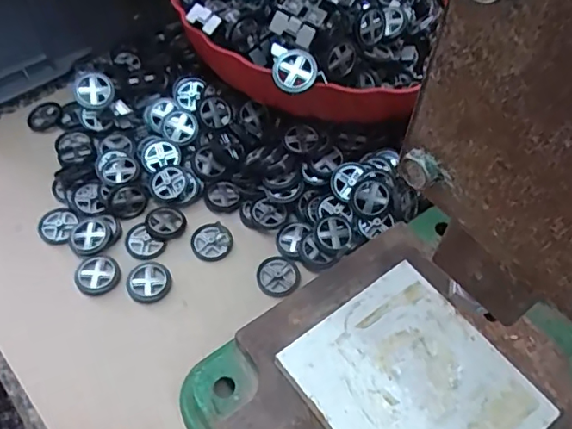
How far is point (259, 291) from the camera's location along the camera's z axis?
35.3cm

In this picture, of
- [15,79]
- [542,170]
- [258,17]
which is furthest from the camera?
[15,79]

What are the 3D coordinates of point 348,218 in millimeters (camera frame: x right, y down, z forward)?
(43, 3, 373)

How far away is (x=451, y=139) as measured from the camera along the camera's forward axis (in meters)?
0.13

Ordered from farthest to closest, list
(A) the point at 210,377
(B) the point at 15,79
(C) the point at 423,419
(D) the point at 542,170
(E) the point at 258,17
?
(B) the point at 15,79
(E) the point at 258,17
(A) the point at 210,377
(C) the point at 423,419
(D) the point at 542,170

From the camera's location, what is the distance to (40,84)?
0.44 metres

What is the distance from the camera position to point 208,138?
0.40 metres

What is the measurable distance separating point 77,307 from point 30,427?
7.2 centimetres

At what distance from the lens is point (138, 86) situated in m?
0.43

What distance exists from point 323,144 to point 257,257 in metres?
0.09

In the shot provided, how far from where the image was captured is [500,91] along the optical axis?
0.11 meters

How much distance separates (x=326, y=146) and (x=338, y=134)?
16 mm

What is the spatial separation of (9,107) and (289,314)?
0.957ft

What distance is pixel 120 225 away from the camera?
1.229 ft

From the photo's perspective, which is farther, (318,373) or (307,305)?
(307,305)

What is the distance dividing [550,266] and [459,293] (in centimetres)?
18.6

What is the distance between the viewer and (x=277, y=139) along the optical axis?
15.65 inches

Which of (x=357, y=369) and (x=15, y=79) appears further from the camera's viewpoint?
(x=15, y=79)

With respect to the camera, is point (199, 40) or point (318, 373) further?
point (199, 40)

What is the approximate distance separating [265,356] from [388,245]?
0.10m

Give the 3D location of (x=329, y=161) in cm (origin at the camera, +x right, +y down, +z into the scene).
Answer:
(3.1, -3.7, 38.4)

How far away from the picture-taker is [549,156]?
113mm

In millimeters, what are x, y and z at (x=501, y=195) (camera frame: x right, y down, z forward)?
(51, -5, 130)
